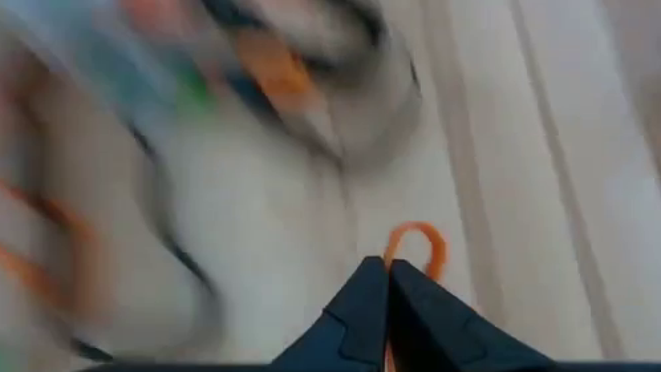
distance from camera to the bare wooden counter at (547, 165)? No need to be exact. Tell me briefly.
Somewhere near 0.18 metres.
How far is point (418, 117) away from the bare wooden counter at (547, 165)? No need to be exact. Tell me briefly.
Approximately 0.06 metres.
So how far is point (3, 15) from point (356, 207)? No need to be exact. Answer in a sentence.
The distance is about 0.17 metres.
